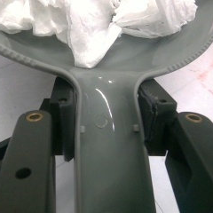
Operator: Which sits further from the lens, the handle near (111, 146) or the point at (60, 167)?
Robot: the point at (60, 167)
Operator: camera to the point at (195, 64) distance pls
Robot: 20.1 cm
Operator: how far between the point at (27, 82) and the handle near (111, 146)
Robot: 10.4 cm
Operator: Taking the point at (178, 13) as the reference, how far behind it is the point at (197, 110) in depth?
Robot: 7.5 cm
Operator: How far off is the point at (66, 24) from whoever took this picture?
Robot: 9.4 cm
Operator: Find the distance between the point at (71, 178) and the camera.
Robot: 13.2 cm
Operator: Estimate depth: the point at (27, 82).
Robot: 14.9 cm
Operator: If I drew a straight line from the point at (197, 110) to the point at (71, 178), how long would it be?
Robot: 12.5 cm
